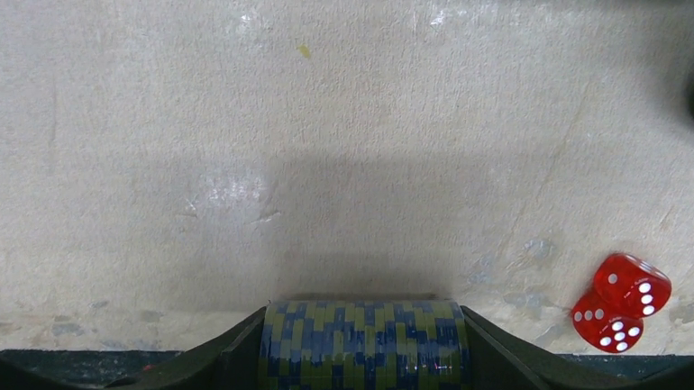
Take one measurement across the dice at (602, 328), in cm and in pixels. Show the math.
Physical size ≈ 1.6 cm
Edges: (592, 345), (615, 309)
Size in the image = √((615 − 592)² + (345 − 309)²) = 43 px
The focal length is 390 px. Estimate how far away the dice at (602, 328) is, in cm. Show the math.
Depth = focal length × physical size ÷ size in the image = 390 × 1.6 ÷ 43 = 14.5 cm
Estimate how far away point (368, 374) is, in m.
0.114
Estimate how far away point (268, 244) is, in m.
0.146
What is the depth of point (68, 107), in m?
0.124
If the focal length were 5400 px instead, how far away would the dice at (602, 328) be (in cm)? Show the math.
Depth = focal length × physical size ÷ size in the image = 5400 × 1.6 ÷ 43 = 200.9 cm
